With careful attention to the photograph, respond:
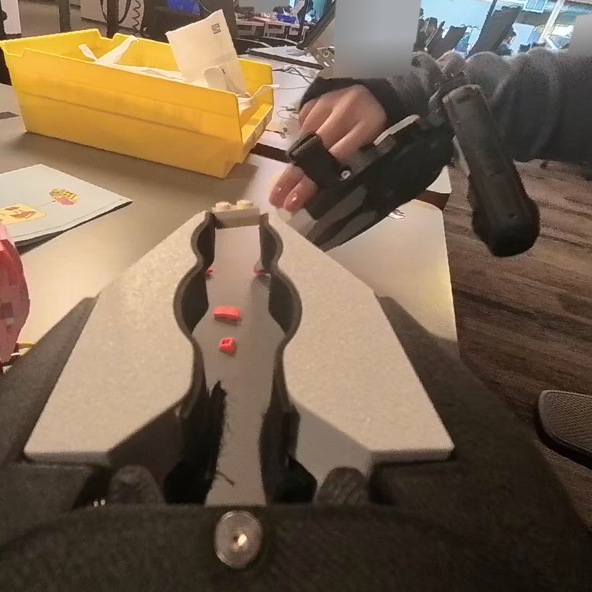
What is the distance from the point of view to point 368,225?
1.113 ft

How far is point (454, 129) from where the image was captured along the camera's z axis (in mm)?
275

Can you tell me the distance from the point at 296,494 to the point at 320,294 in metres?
0.129

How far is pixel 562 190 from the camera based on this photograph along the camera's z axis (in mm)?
3547

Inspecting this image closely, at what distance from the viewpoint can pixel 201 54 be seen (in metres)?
0.533

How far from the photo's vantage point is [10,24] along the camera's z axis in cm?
411.6

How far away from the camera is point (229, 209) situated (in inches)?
5.33

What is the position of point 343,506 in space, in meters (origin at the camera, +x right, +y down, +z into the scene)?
(0.005, 0.027, 0.058)

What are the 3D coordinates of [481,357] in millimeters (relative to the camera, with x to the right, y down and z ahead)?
(590, 182, 1471)

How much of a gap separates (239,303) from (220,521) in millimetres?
241

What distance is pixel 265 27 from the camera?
4593 millimetres

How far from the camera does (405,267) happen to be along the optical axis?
0.399 m

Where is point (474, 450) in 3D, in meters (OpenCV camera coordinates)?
(0.027, 0.023, 0.071)

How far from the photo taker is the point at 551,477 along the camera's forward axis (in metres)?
0.069
